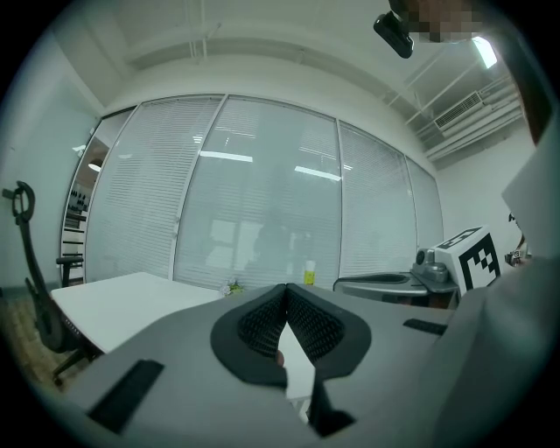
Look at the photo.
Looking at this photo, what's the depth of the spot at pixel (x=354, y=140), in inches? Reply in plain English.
Close to 42.5 inches.
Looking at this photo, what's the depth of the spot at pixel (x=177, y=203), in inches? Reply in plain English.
Close to 27.4 inches.
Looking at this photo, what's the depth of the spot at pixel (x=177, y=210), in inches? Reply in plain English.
Close to 27.2 inches.
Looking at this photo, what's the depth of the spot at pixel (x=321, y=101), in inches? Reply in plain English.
Close to 42.3 inches.
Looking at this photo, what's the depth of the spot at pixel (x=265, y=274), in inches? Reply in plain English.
Close to 29.5 inches.
